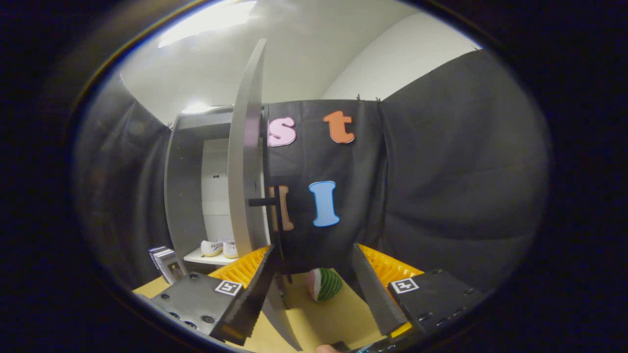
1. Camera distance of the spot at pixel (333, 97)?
About 180.4 centimeters from the camera.
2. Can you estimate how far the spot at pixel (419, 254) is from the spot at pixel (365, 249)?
Around 77.1 centimeters, point to point.
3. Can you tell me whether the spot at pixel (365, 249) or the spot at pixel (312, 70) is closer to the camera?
The spot at pixel (365, 249), it seems.
